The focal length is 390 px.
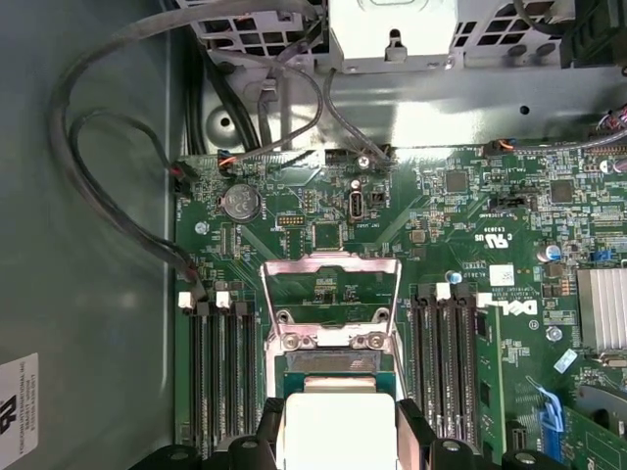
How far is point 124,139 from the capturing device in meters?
0.18

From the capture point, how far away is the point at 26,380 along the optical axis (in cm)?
11.8

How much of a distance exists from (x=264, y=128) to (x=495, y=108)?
143mm

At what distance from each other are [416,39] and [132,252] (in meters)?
0.15

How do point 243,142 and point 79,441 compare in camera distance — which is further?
point 243,142

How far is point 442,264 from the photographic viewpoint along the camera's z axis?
216 mm

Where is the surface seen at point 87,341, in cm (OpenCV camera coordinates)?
(-8.7, 3.9, 14.8)

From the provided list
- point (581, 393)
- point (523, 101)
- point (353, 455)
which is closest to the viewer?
point (353, 455)

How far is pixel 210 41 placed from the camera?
0.22 metres

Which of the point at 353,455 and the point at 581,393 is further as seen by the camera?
the point at 581,393

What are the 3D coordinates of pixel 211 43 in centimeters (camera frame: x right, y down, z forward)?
(-5.9, -11.4, 22.3)

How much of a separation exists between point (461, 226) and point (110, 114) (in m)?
0.18

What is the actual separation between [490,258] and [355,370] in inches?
4.44

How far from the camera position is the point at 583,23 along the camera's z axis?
0.542 feet

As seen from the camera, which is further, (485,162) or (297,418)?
(485,162)

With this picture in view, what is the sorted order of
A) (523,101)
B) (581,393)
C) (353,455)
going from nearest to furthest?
(353,455)
(581,393)
(523,101)

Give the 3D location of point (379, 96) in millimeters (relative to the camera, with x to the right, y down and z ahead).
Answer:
(41, -90, 241)

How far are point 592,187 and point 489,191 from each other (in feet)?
0.19

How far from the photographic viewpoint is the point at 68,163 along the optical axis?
13.0 centimetres

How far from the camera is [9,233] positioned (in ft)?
0.37

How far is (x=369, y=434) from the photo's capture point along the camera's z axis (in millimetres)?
132

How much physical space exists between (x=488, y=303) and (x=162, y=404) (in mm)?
180

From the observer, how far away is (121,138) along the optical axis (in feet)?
0.58
